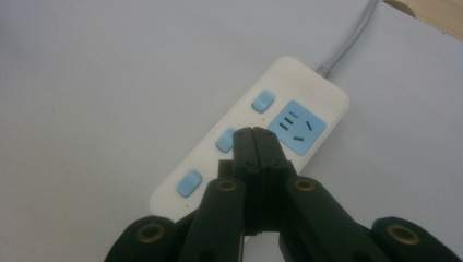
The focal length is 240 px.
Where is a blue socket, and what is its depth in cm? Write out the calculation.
Position in the image: (297, 124)
Edges: (279, 113), (314, 141)
Size in the image = √((314 − 279)² + (141 − 113)²) = 45 px
Actual size ≈ 3.4 cm
Depth = focal length × actual size / size in the image = 240 × 3.4 / 45 = 18.1 cm
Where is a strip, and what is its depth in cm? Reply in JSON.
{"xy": [297, 82], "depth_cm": 19.6}
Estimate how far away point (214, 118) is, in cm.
21.8
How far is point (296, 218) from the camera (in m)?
0.064
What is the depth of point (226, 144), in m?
0.178
